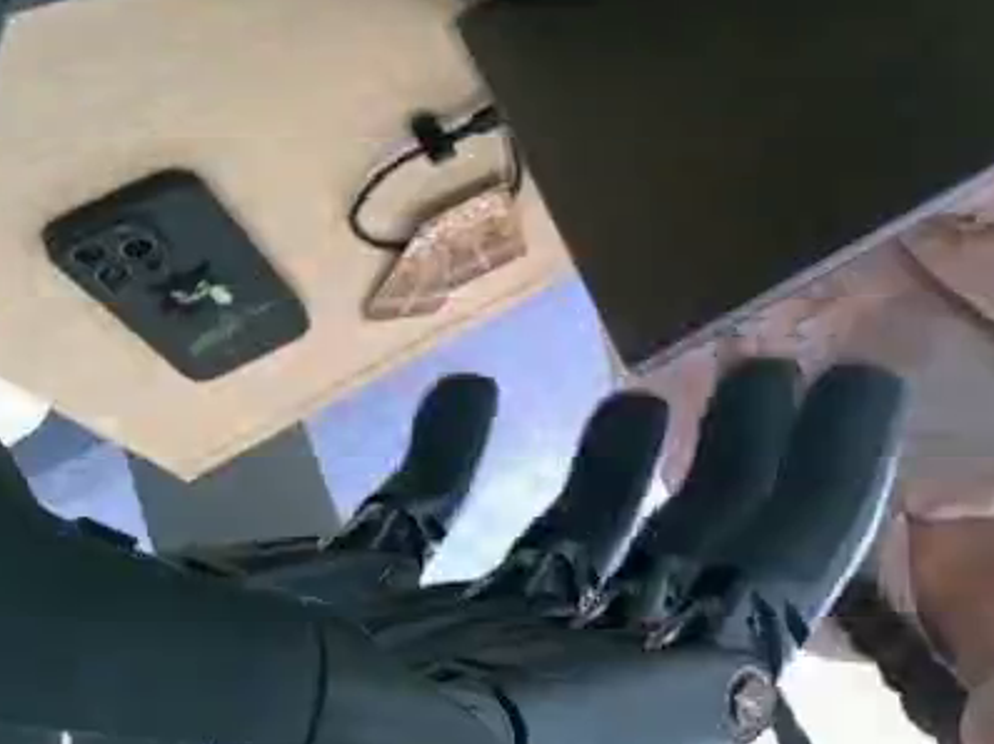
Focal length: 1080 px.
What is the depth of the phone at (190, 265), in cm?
55.1
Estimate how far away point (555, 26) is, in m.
0.445
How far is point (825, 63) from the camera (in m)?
0.367
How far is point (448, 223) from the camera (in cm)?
60.4
